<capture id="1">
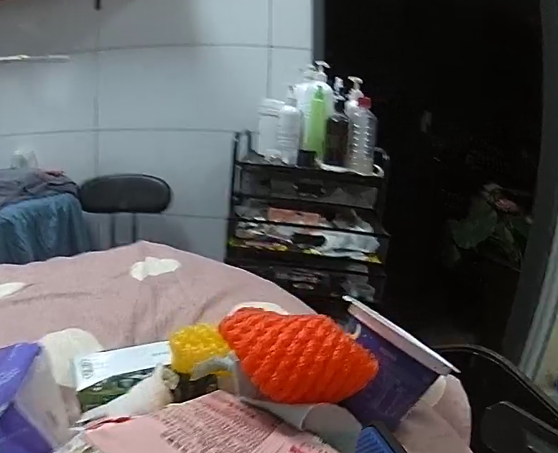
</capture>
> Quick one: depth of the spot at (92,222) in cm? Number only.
142
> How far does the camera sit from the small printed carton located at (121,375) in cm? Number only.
31
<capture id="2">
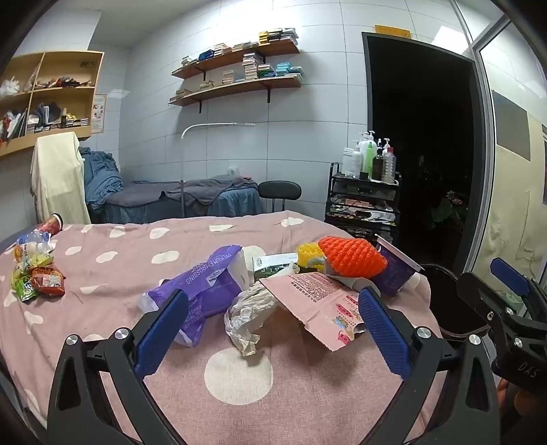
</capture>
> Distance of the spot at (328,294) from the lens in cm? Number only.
20
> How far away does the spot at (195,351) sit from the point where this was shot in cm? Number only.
19
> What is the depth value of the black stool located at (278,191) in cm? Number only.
146
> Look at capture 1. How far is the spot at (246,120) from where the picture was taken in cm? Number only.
143
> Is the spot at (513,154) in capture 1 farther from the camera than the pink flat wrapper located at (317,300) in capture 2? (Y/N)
Y
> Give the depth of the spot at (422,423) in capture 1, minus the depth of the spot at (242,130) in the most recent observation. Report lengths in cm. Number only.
-126
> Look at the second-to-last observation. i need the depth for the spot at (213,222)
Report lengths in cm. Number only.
150
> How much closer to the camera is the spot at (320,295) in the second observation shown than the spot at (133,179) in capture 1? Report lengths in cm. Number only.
119
